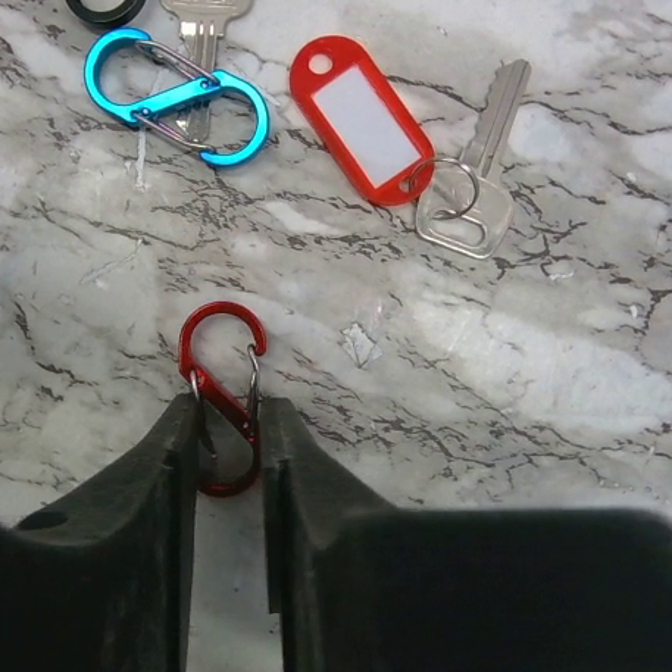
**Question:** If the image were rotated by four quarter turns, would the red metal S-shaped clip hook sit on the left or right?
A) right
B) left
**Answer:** B

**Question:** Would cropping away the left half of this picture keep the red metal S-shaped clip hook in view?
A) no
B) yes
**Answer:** A

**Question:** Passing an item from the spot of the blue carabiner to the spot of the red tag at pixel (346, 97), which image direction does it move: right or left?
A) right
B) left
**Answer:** A

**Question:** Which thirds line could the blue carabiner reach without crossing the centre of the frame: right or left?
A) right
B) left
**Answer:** B

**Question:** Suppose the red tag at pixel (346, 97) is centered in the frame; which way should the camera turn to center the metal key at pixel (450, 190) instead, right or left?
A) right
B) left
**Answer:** A

